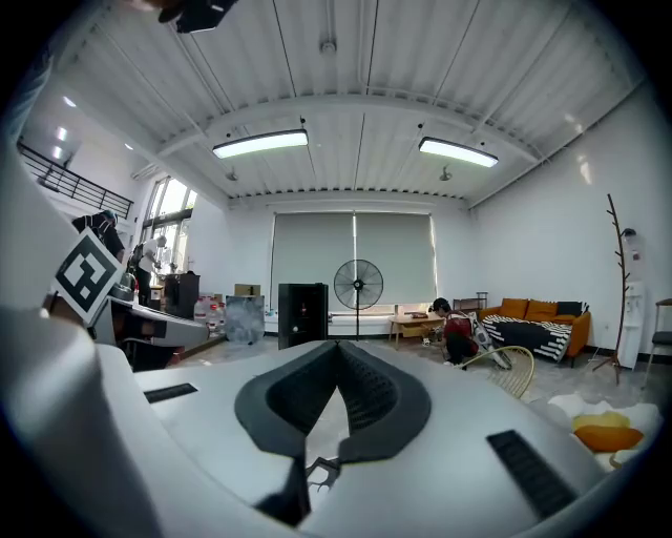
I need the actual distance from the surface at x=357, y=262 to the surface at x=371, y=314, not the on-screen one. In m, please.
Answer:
1.21 m
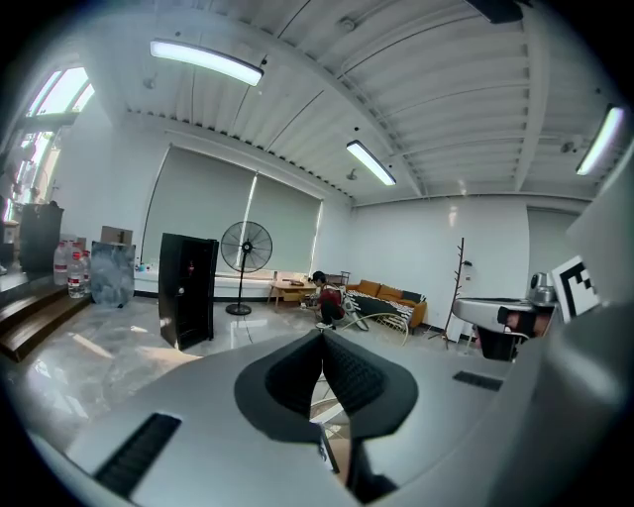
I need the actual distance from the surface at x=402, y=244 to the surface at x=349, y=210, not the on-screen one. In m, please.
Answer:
1.80 m
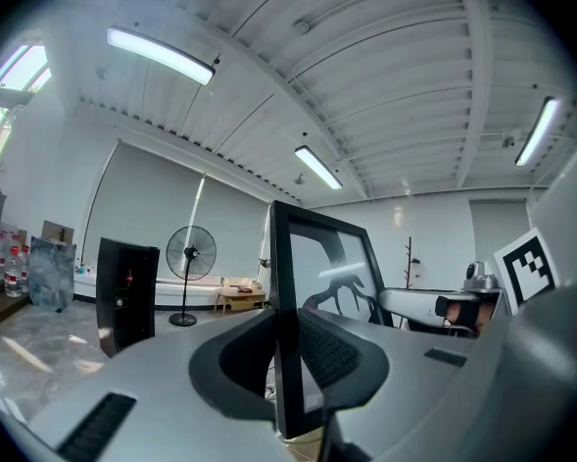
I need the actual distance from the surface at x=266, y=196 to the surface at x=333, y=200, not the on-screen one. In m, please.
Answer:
1.64 m
